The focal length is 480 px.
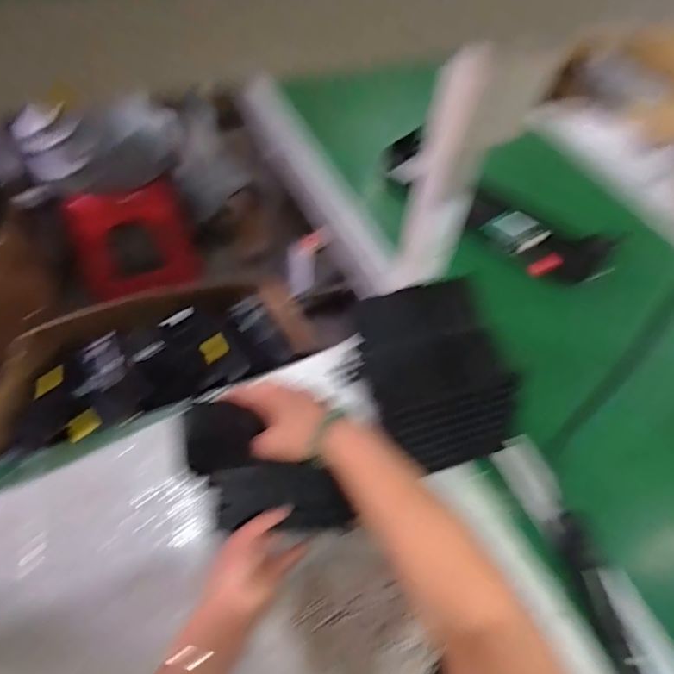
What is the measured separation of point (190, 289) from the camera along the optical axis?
1.196m

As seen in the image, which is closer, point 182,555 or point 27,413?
point 182,555

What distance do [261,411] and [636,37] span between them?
2666mm

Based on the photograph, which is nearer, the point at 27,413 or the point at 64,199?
the point at 27,413

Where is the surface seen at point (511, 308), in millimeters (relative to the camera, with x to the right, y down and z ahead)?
(312, -50, 857)

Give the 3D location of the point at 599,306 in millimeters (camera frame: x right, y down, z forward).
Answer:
(462, -54, 843)

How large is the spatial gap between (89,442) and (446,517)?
0.483 metres

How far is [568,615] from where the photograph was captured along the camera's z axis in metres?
0.530

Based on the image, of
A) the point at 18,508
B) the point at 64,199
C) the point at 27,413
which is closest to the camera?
the point at 18,508

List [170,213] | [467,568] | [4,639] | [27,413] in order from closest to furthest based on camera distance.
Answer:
[467,568], [4,639], [27,413], [170,213]

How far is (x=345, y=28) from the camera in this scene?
13.3 cm

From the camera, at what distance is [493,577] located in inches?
13.62

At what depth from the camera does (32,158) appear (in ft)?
4.066

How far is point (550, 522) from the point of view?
596 mm

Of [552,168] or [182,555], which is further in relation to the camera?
[552,168]

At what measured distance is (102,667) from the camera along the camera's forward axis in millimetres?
490

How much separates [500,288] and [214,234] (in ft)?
4.439

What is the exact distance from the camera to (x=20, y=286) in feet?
4.725

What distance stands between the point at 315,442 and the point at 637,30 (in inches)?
104.68

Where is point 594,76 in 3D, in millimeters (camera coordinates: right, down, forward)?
(1262, -1277, 2346)

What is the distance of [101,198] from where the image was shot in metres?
1.411

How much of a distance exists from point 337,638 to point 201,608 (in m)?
0.153

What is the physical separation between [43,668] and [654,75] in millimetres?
2967
